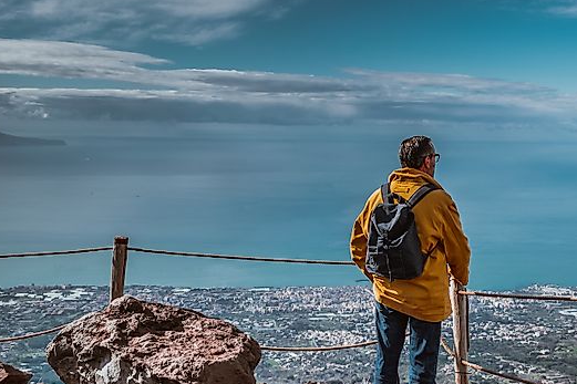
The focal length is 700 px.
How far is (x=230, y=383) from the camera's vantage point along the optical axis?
4219 millimetres

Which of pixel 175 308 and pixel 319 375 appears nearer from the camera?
pixel 175 308

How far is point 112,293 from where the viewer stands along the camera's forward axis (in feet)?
20.7

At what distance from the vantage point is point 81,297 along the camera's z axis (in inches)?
950

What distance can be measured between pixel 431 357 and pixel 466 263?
2.01ft

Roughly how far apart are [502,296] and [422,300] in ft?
2.89

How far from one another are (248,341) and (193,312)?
0.55m

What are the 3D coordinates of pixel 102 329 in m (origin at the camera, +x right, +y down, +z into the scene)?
(-1.16, 0.86, 4.53)

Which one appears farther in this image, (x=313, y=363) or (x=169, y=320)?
(x=313, y=363)

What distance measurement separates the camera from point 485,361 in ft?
53.2

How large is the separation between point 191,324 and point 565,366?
14.1 meters

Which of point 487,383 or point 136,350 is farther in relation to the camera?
point 487,383

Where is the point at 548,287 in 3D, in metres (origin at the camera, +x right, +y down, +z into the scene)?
(12.15, 4.48, 31.80)

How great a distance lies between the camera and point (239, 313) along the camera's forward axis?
69.3 feet

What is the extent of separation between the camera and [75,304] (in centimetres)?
2253

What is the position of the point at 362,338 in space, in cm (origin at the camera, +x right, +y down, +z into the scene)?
(193, 377, 1804)

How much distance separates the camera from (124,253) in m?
6.30

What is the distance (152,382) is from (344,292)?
20.7 metres

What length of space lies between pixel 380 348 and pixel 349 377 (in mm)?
8927

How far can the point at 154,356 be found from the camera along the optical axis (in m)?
4.29

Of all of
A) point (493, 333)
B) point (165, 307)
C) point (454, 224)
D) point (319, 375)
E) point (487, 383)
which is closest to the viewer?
point (454, 224)

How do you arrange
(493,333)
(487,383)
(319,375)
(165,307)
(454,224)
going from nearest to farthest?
1. (454,224)
2. (165,307)
3. (319,375)
4. (487,383)
5. (493,333)

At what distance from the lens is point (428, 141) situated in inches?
168
